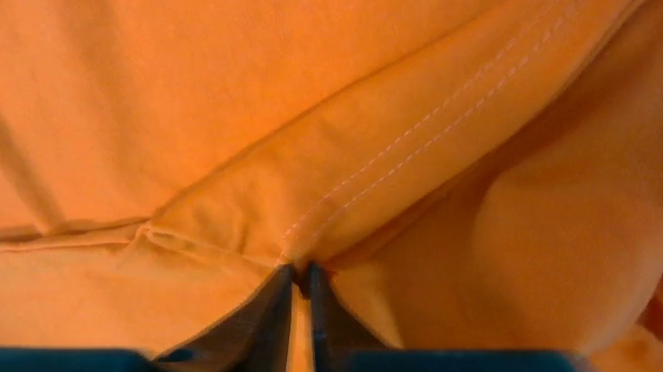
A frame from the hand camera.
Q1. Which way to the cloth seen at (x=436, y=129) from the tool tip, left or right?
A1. Right.

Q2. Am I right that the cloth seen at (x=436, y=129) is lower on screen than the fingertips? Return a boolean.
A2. False.

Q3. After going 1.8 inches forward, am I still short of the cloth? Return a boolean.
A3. False

